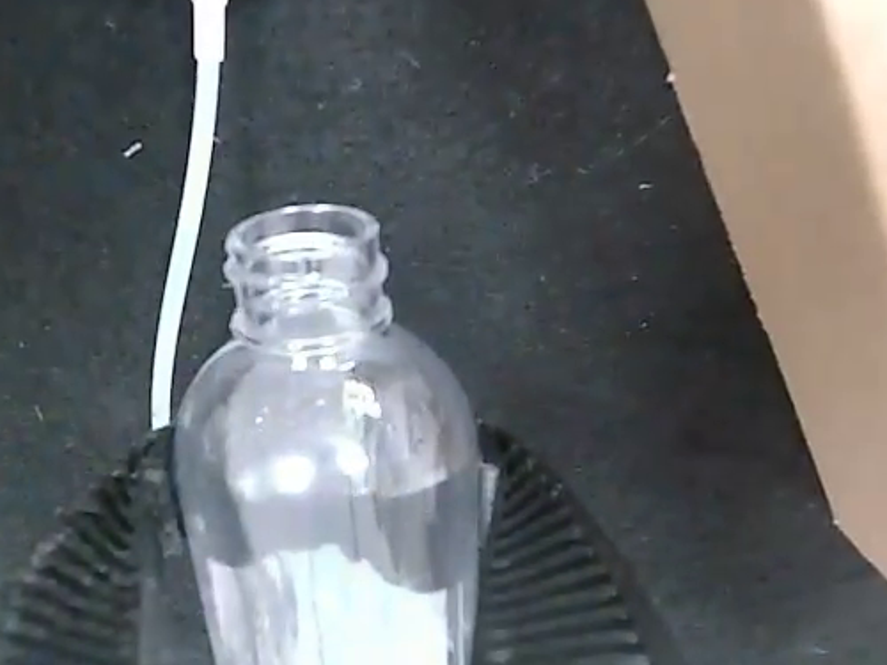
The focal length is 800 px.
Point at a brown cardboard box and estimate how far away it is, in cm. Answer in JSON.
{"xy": [784, 27], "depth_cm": 9.0}
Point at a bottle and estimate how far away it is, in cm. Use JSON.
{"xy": [327, 438], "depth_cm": 11.3}
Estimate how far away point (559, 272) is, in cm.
14.5
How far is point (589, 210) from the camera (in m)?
0.141
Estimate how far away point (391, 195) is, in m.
0.139
